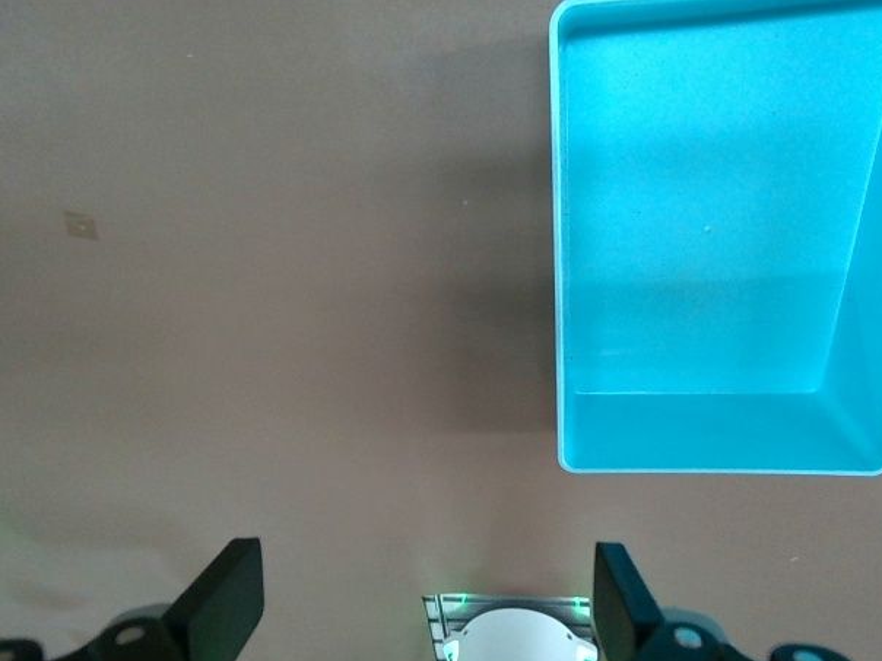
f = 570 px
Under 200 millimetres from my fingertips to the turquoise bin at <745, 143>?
no
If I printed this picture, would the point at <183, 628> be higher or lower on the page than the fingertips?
lower
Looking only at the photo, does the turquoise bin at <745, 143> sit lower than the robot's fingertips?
no
